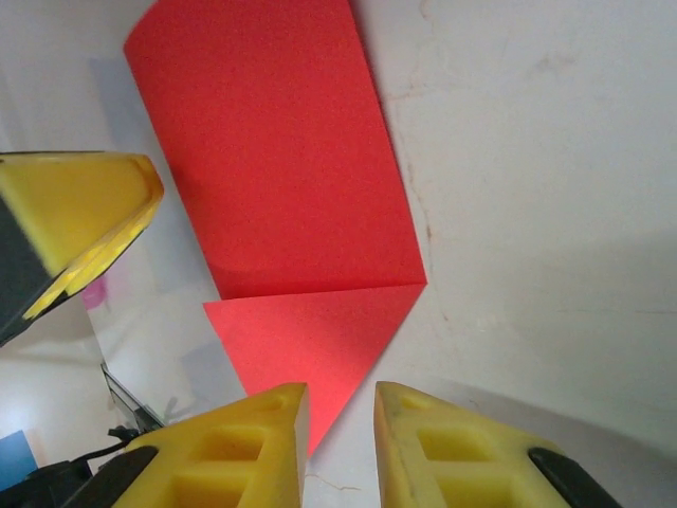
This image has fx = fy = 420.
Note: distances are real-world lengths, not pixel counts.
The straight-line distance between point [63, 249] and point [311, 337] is 0.08 meters.
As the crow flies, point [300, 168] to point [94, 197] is 0.07 meters.
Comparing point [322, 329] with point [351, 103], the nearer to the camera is point [351, 103].
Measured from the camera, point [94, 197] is 0.13 meters away.
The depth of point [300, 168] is 0.13 meters.
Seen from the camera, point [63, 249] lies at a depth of 0.12 meters.
